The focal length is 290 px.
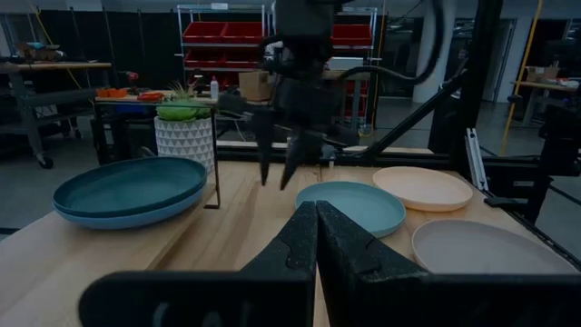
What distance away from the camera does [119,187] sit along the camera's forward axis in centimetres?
46.5

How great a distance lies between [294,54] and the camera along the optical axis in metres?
0.340

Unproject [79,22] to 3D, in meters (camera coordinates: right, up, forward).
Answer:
(-2.875, 1.947, 3.921)

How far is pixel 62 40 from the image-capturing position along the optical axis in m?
3.918

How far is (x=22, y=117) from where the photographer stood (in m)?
3.032

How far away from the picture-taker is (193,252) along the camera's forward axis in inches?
15.93

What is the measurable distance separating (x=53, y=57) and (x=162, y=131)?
3912 millimetres

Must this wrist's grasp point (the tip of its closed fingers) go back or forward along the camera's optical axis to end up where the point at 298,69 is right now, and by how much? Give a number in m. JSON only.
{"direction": "forward", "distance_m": 0.243}

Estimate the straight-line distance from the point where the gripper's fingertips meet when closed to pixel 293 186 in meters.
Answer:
0.517

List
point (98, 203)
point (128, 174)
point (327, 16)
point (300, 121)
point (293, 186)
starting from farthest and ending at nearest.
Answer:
point (293, 186) > point (128, 174) > point (98, 203) > point (300, 121) > point (327, 16)

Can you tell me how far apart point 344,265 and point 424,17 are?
5.334 metres

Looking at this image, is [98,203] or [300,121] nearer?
[300,121]

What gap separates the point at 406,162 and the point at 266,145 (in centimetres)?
49.9

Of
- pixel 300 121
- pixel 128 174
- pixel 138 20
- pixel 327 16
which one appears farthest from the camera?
pixel 138 20

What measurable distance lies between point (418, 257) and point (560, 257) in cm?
19.4

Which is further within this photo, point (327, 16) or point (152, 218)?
point (152, 218)

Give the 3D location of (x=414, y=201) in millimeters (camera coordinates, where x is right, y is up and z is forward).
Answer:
(223, -63, 536)

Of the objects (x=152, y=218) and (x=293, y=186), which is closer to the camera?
(x=152, y=218)

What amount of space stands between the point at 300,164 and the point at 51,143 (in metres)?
4.358

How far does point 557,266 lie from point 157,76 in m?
4.517

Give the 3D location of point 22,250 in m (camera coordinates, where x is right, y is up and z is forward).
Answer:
(-0.315, -0.098, 0.340)

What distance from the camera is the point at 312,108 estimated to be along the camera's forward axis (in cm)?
33.1

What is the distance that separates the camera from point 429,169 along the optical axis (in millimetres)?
760

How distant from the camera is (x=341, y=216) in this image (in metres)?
0.091

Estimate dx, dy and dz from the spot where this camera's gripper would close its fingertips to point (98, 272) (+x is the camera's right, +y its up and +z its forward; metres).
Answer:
(-0.213, -0.091, 0.195)

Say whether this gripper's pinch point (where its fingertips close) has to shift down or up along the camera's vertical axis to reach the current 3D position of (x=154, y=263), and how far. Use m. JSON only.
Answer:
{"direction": "down", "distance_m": 0.090}

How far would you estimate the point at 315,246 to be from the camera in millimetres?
75
